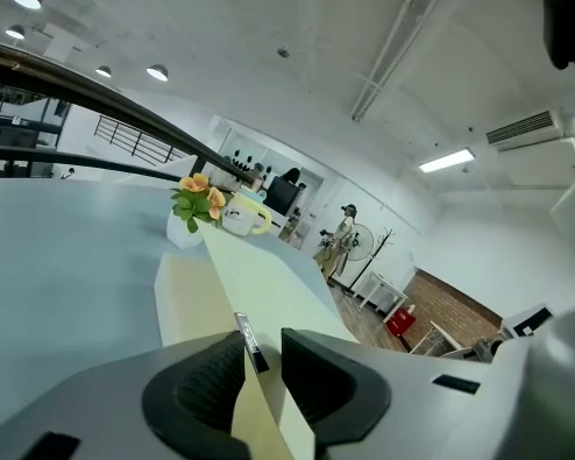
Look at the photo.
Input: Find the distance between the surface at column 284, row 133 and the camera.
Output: Seen from the camera, the surface at column 284, row 133 lies at a depth of 3736mm.
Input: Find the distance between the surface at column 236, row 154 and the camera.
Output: Seen from the camera, the surface at column 236, row 154 lies at a depth of 5651mm.
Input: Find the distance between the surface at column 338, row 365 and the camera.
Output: Seen from the camera, the surface at column 338, row 365 lies at a depth of 61mm.
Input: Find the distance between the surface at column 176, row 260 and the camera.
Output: Seen from the camera, the surface at column 176, row 260 lies at a depth of 187mm.
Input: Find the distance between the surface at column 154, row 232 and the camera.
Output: Seen from the camera, the surface at column 154, row 232 lies at a depth of 306mm.
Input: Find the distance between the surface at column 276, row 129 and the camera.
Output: Seen from the camera, the surface at column 276, row 129 lies at a depth of 3738mm.
